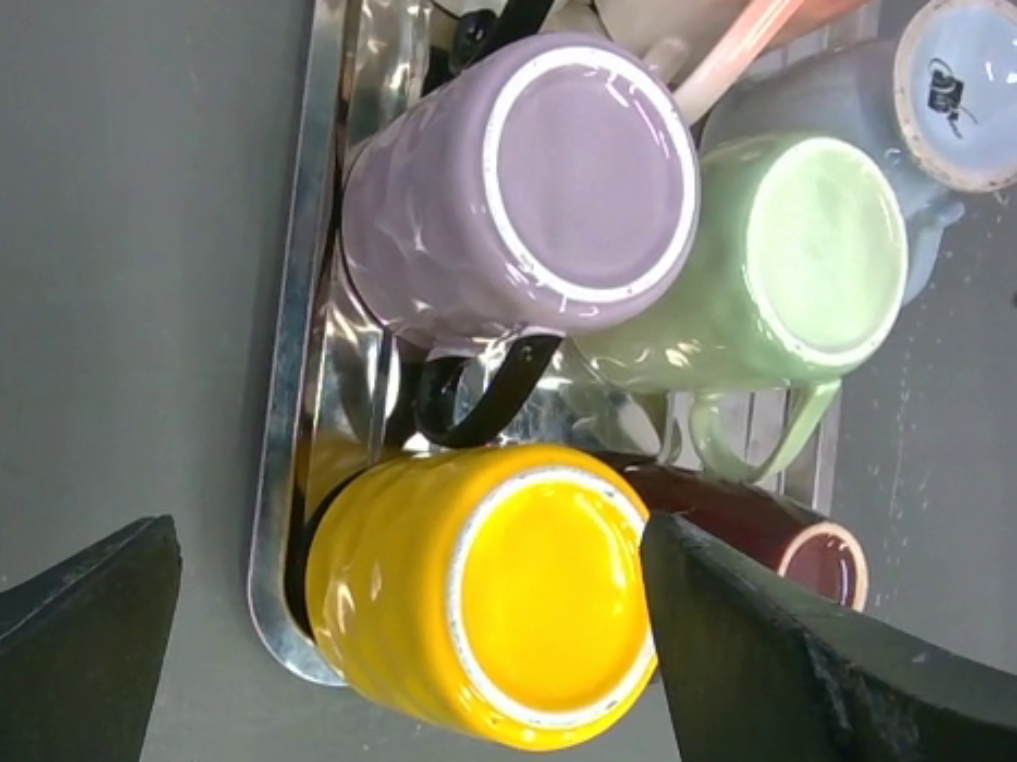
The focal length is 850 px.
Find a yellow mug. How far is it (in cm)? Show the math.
Pixel: (532, 588)
Endpoints: (471, 451), (488, 738)
Span in pixels = √((488 − 471)² + (738 − 451)²) = 288 px
Actual span ≈ 7.4 cm
Distance = focal length × actual span / span in pixels = 850 × 7.4 / 288 = 21.8 cm
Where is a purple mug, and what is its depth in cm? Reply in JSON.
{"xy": [554, 188], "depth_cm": 23.0}
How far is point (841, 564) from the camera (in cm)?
27.3
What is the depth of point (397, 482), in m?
0.252
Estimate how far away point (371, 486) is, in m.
0.269
